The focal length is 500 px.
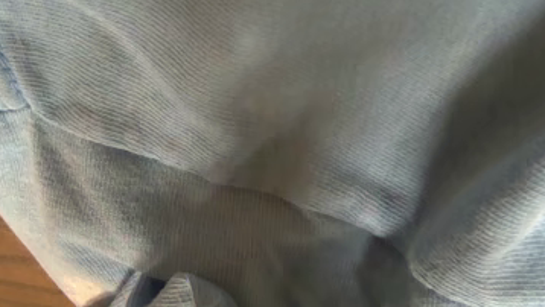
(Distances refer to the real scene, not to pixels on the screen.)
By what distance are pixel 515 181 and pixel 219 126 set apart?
5.4 centimetres

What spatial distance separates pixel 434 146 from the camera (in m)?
0.10

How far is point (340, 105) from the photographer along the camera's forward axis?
0.10 metres

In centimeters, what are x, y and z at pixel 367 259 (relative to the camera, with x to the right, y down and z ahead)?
(2.1, 2.4, 11.3)

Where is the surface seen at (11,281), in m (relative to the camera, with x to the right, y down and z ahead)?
(-0.075, 0.037, 0.135)

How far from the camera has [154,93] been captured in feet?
0.32

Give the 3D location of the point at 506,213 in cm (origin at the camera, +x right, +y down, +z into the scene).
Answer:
(3.8, 1.0, 8.3)

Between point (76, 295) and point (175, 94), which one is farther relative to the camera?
point (76, 295)

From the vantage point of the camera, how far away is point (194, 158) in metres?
0.11

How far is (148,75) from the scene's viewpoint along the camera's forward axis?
0.10 meters

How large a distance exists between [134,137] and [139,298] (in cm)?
4.3

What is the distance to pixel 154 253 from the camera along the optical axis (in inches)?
4.54

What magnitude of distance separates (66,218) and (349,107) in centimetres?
6.9

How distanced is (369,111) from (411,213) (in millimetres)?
25

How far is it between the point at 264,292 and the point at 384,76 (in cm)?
5.8

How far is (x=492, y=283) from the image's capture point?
89 mm

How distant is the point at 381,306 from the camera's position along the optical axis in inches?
4.44

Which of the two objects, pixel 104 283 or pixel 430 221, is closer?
pixel 430 221

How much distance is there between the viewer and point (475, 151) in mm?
96

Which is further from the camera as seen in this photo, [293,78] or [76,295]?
[76,295]

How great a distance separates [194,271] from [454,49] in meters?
0.07
